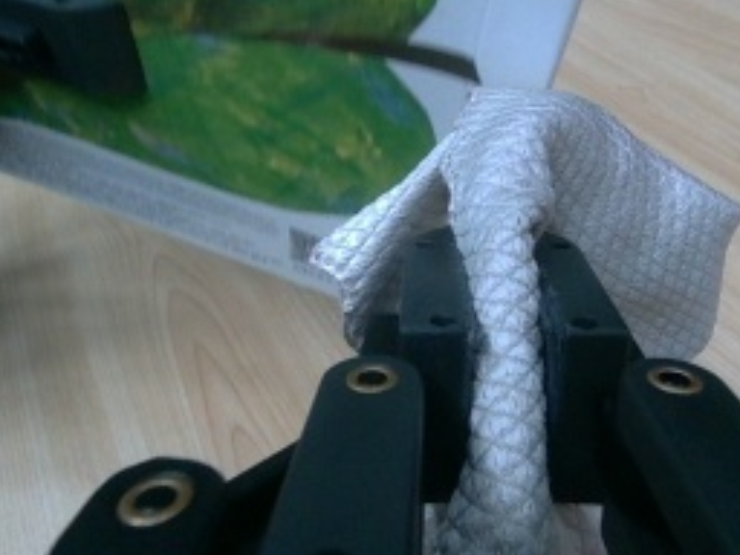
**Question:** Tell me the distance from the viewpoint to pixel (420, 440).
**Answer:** Approximately 62 mm.

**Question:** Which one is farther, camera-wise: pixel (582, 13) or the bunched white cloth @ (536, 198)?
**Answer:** Pixel (582, 13) is further away.

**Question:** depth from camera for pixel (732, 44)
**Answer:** The camera is 371 mm from pixel (732, 44).

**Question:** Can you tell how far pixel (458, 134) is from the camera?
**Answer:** Approximately 109 mm.

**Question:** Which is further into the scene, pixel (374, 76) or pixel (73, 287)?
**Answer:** The more distant is pixel (73, 287).

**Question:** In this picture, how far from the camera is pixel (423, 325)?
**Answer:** Depth: 77 mm.

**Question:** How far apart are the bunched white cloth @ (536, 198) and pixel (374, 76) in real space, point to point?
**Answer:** ~52 mm

